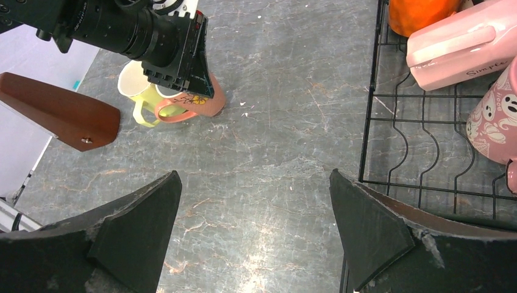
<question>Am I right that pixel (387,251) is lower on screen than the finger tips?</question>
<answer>Yes.</answer>
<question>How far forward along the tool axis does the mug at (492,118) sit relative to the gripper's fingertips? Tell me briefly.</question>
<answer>106 mm.</answer>
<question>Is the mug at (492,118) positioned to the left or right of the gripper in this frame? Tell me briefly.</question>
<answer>Right for the mug at (492,118).</answer>
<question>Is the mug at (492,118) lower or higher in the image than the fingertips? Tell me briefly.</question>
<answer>The mug at (492,118) is higher in the image.</answer>
